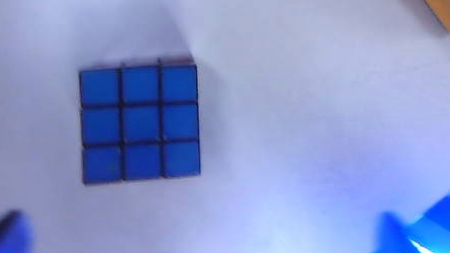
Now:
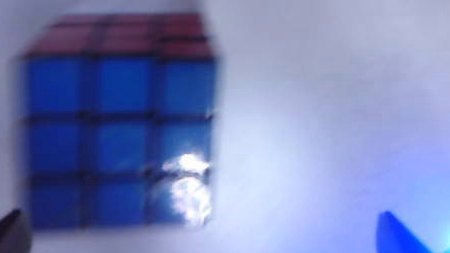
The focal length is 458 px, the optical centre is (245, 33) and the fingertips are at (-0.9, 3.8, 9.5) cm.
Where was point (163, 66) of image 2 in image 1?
[164, 72]
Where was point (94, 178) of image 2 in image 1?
[126, 145]
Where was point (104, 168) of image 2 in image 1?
[132, 137]
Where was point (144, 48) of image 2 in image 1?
[152, 63]
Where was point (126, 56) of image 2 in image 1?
[142, 67]
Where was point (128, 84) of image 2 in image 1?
[144, 84]
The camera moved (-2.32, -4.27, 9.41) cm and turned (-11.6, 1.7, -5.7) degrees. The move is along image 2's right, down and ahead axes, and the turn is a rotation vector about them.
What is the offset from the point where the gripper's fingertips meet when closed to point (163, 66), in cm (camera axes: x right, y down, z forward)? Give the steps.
Same point in image 1: (164, 72)
Lens distortion: small
With the camera's turn undone = (164, 72) rotated by (11.6, -1.7, 5.7) degrees = (151, -30)
Shift in y = -30 − 66 = -96 px
Pixels from centre = -30 − 33 = -63 px
Depth = (focal length × move down − pixels from centre × move ahead) / shift = (458 × (-4.27) − (-63) × 9.41) / (-96) = (-1955.66 − (-592.83)) / (-96) = -1362.83 / (-96) = 14.2 cm
Right of the camera = (x − centre x) × depth / focal length = (163 − 245) × 14.2 / 458 = -2.5 cm
Down from the camera = (y − centre y) × depth / focal length = (66 − 33) × 14.2 / 458 = 1.0 cm
Offset = (right, down, depth) − fingertips = (-2.5, 1.0, 14.2) − (-0.9, 3.8, 9.5) = (-1.6, -2.8, 4.7) cm
If I closed now, would that point be between the fingertips? no
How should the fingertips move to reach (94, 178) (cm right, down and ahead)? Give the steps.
Same point in image 1: (126, 145)
Lens distortion: small
With the camera's turn undone = (126, 145) rotated by (11.6, -1.7, 5.7) degrees = (109, 38)
Shift in y = 38 − 178 = -140 px
Pixels from centre = 38 − 33 = 5 px
Depth = (focal length × move down − pixels from centre × move ahead) / shift = (458 × (-4.27) − 5 × 9.41) / (-140) = (-1955.66 − 47.05) / (-140) = -2002.71 / (-140) = 14.3 cm
Right of the camera = (x − centre x) × depth / focal length = (94 − 245) × 14.3 / 458 = -4.7 cm
Down from the camera = (y − centre y) × depth / focal length = (178 − 33) × 14.3 / 458 = 4.5 cm
Offset = (right, down, depth) − fingertips = (-4.7, 4.5, 14.3) − (-0.9, 3.8, 9.5) = (-3.8, 0.7, 4.8) cm
If I closed now, would that point be between the fingertips? no
